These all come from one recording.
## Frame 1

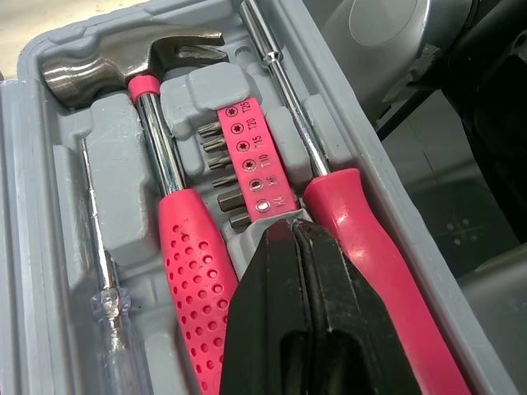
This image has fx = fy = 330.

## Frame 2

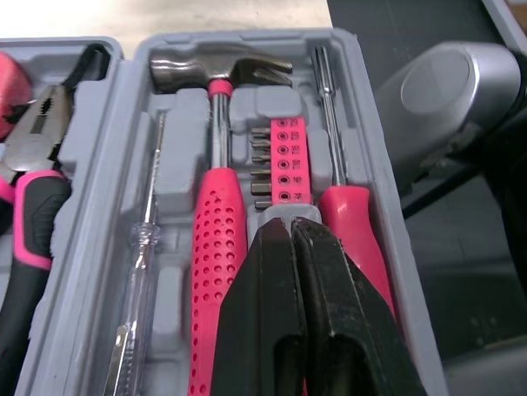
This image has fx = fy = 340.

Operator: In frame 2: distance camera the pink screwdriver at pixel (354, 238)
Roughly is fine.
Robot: About 13 cm.
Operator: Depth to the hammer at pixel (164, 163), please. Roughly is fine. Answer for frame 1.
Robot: 11 cm.
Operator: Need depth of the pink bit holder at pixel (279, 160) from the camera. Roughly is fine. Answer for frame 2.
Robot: It's about 15 cm away.
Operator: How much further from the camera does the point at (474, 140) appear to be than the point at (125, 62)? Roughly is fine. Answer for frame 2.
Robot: Around 11 cm deeper.
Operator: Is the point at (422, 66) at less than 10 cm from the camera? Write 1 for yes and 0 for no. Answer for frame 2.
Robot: 0
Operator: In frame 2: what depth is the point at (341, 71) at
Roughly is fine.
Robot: It's roughly 18 cm from the lens.
